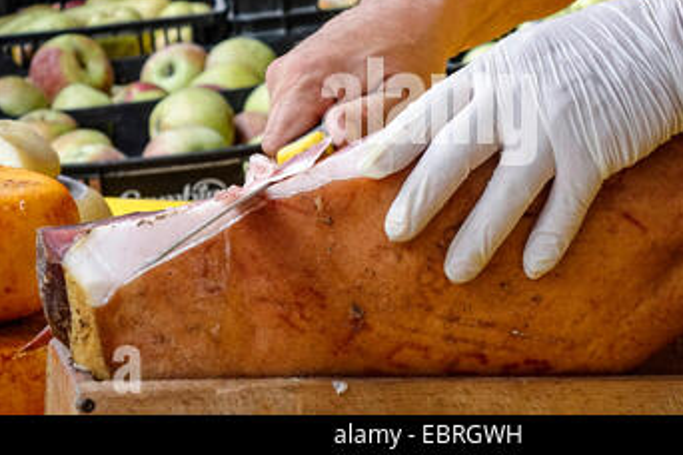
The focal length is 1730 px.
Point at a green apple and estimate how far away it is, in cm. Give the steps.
Location: (184, 142)
Endpoints: (142, 152), (222, 136)
Size in the image = sqrt((222 - 142)^2 + (152 - 136)^2) = 82 px
Actual size: about 7.9 cm
Depth = focal length * actual size / size in the image = 1730 * 7.9 / 82 = 166.7 cm
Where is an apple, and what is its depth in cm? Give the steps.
Location: (70, 64)
Endpoints: (30, 66), (110, 62)
Size in the image = sqrt((110 - 30)^2 + (66 - 62)^2) = 80 px
Actual size: about 8.7 cm
Depth = focal length * actual size / size in the image = 1730 * 8.7 / 80 = 188.1 cm
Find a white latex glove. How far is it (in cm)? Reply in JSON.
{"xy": [554, 126], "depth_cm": 102.3}
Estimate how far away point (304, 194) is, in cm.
102.4
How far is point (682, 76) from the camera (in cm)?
103.9
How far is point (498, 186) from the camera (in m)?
1.020
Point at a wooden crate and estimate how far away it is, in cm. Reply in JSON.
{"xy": [646, 390], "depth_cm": 100.6}
